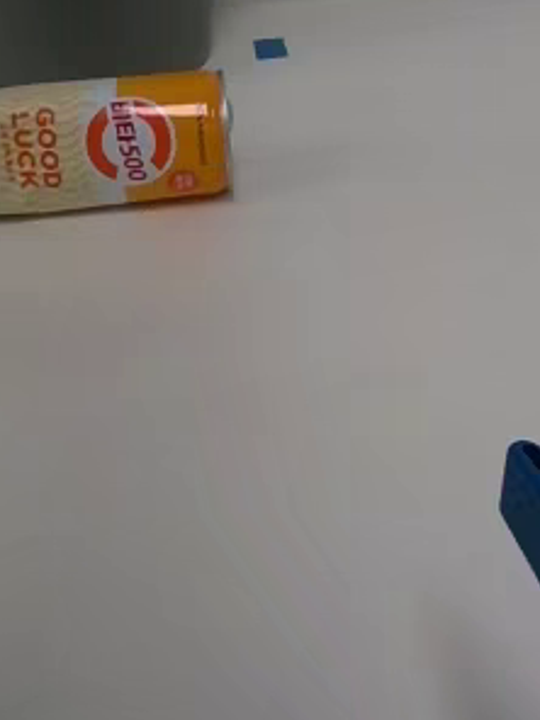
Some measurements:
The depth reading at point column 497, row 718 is 21.5 cm.
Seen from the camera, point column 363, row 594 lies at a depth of 24.0 cm.
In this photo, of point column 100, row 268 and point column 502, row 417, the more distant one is point column 100, row 268.
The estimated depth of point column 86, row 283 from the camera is 35.7 cm.
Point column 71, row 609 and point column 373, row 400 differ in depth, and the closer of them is point column 71, row 609.
